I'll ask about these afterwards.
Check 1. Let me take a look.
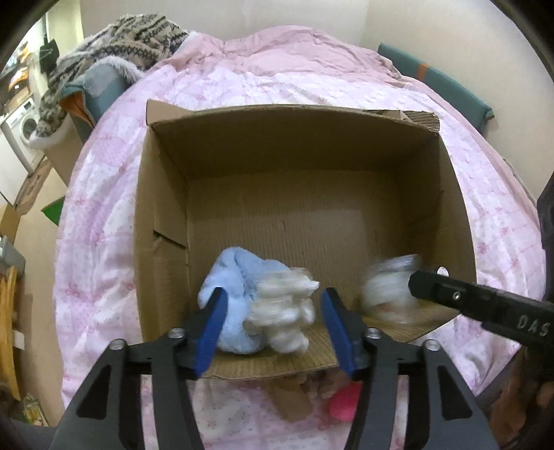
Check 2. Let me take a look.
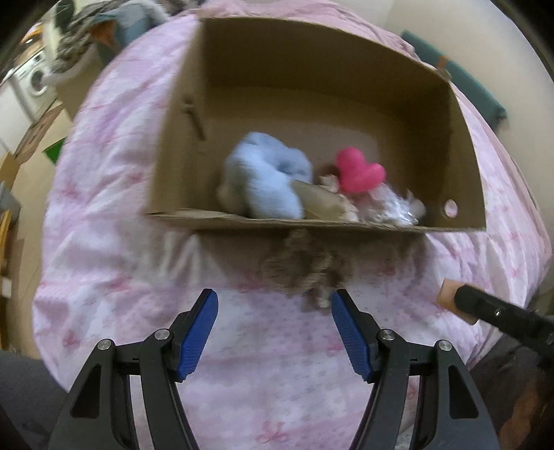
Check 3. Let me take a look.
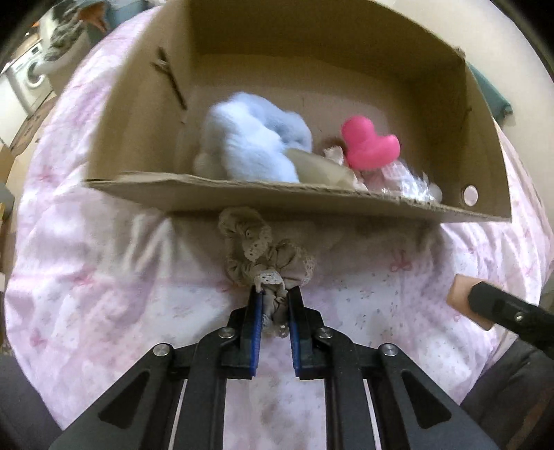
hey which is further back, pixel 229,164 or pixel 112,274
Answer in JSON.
{"answer": "pixel 112,274"}
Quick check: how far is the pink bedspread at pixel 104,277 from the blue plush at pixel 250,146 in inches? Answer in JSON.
{"answer_in": 5.4}
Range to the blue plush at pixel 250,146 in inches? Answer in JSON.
{"answer_in": 3.3}
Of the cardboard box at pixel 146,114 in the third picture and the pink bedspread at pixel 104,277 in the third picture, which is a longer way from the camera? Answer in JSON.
{"answer": "pink bedspread"}
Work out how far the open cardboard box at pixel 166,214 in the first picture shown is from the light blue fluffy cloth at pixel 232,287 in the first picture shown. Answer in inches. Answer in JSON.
{"answer_in": 3.4}
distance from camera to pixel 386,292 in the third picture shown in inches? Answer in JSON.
{"answer_in": 5.7}
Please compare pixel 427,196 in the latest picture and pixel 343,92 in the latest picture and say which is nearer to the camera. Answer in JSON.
{"answer": "pixel 427,196 in the latest picture"}
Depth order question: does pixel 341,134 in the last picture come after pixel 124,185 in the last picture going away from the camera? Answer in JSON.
{"answer": true}
